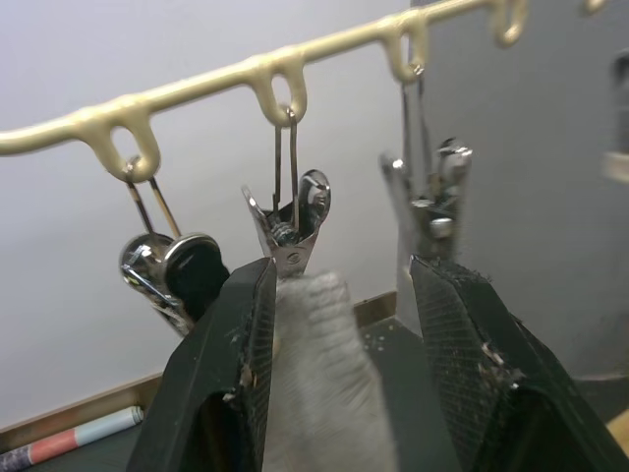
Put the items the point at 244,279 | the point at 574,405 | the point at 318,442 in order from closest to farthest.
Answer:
the point at 574,405 → the point at 244,279 → the point at 318,442

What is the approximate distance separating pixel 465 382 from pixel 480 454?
12mm

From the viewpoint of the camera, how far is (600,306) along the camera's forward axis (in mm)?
778

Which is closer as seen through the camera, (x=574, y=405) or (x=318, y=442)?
(x=574, y=405)

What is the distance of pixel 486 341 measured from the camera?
0.212ft

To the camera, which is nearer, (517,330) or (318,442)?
(517,330)

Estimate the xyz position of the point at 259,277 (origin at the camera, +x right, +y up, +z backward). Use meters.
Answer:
(-0.010, -0.010, -0.084)

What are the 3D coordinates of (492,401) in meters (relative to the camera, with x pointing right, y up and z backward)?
(0.030, -0.028, -0.061)

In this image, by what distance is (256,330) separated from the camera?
0.071 meters

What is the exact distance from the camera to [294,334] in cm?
12.2

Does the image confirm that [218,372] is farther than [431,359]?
No

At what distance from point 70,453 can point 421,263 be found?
1.207 meters

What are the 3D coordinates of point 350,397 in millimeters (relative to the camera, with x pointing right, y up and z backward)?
(14, -53, -122)

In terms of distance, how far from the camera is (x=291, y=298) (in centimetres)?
11.4

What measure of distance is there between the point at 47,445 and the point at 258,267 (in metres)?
1.204

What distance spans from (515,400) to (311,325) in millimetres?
67

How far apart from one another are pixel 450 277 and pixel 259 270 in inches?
1.64

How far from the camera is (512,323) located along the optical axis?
0.069m

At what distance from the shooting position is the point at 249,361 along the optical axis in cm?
6.5

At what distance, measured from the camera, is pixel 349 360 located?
0.393ft

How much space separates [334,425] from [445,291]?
69 mm

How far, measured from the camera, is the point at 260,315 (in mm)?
75

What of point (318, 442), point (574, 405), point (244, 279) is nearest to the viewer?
point (574, 405)
